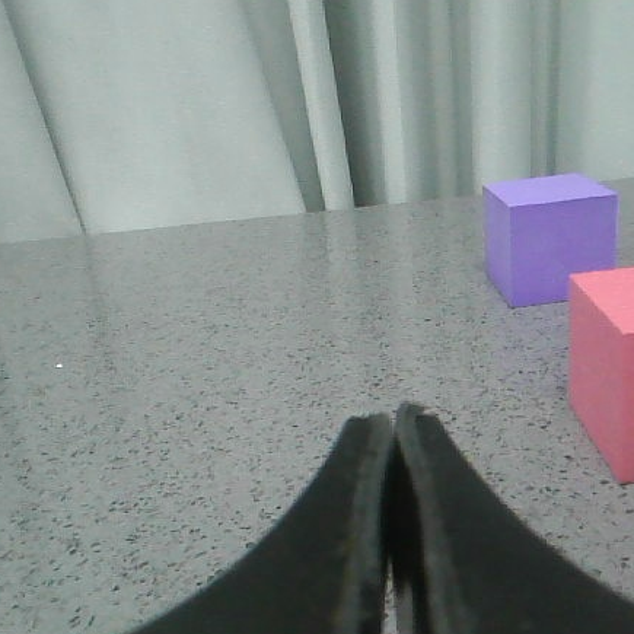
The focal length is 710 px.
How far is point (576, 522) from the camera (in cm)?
23.5
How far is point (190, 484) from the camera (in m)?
0.274
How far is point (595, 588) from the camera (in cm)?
6.6
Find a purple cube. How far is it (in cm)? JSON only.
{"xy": [550, 223], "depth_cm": 38.9}
